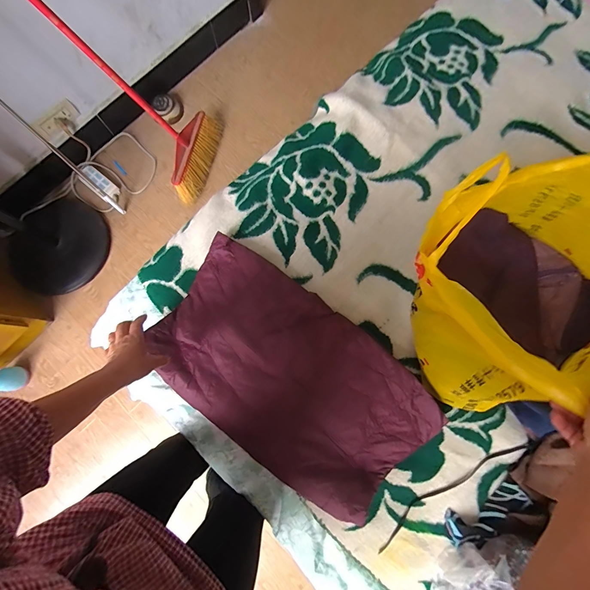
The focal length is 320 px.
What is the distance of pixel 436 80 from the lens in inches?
29.83

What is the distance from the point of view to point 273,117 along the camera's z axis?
136.4 centimetres

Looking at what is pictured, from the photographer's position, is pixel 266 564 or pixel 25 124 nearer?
pixel 266 564

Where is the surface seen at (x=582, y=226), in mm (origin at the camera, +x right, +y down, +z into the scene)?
(470, -111, 520)

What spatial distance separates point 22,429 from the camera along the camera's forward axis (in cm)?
34.4

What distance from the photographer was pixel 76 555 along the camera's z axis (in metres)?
0.363

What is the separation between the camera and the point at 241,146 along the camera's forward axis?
1368mm

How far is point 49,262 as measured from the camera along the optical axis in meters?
1.214

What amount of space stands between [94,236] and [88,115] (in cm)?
47.1

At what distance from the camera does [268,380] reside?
1.892 feet

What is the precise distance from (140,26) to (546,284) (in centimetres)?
153.3

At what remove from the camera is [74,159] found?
1.307m

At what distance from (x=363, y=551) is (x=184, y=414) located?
42.9 cm

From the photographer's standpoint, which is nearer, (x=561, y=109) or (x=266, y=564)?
(x=561, y=109)

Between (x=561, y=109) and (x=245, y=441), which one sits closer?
(x=245, y=441)

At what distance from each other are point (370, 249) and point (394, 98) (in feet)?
1.248

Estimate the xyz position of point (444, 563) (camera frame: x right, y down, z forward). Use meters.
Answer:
(0.269, 0.482, 0.573)

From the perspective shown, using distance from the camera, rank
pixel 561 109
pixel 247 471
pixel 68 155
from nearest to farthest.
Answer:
pixel 247 471
pixel 561 109
pixel 68 155

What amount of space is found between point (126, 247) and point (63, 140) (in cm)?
46.4

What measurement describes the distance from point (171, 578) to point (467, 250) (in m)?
0.627

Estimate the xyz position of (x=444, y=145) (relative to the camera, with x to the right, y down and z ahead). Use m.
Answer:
(0.335, -0.334, 0.713)

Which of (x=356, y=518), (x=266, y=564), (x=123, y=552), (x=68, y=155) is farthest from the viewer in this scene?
(x=68, y=155)

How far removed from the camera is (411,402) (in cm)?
59.5
